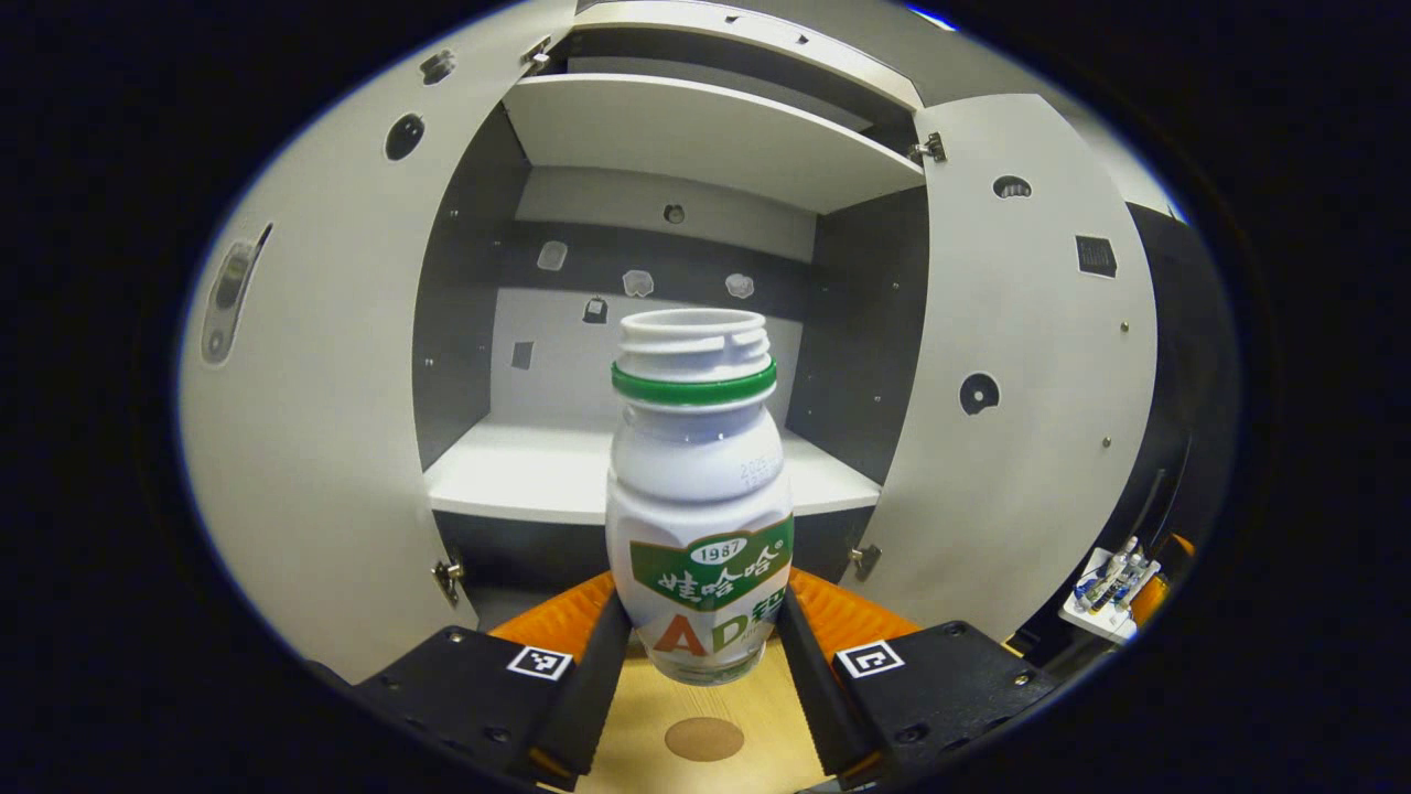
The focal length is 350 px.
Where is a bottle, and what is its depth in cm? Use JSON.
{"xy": [698, 483], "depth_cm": 6.8}
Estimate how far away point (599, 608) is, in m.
0.096
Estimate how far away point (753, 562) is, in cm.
7.6
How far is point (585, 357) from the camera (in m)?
0.491
